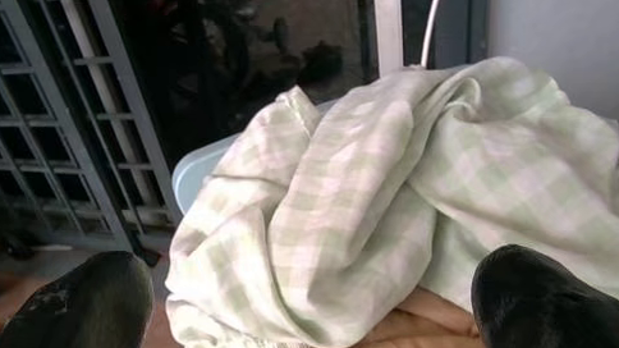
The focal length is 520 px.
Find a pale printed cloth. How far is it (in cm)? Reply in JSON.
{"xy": [321, 219], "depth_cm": 29.6}
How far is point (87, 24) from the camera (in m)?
1.121
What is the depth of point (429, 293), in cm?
31.3
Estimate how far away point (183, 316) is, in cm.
38.6
